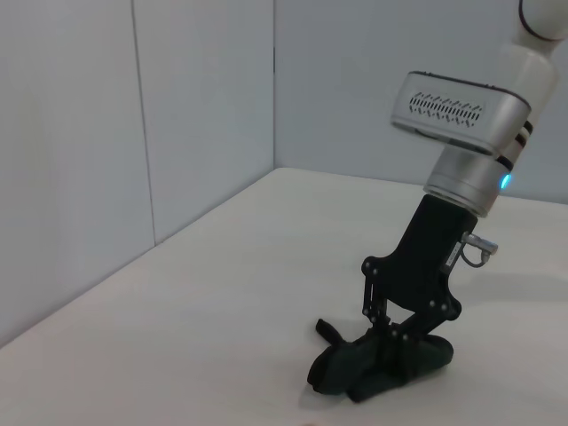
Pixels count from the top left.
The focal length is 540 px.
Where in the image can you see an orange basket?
No orange basket visible
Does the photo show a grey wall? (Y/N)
Y
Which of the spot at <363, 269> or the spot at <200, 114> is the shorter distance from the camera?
The spot at <363, 269>
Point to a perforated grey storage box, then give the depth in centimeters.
Not in view
